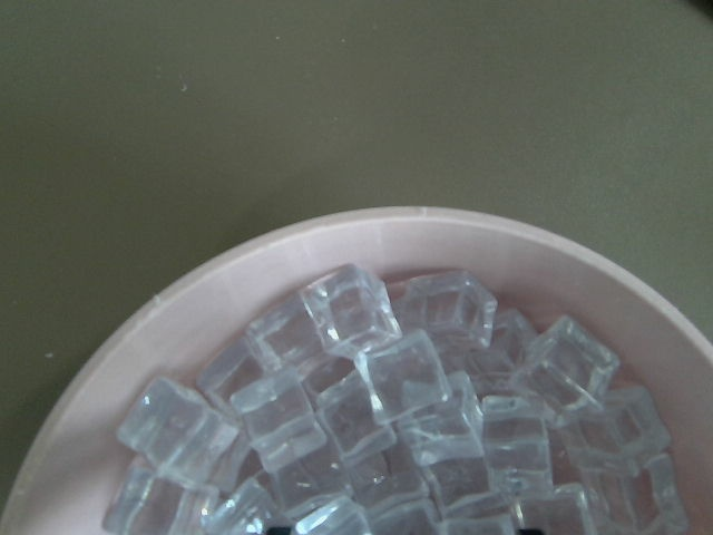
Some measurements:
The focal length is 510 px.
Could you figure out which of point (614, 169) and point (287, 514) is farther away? point (614, 169)
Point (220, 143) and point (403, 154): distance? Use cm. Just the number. 8
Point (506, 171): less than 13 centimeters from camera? No
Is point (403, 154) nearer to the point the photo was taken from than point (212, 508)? No
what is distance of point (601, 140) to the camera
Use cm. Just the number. 24
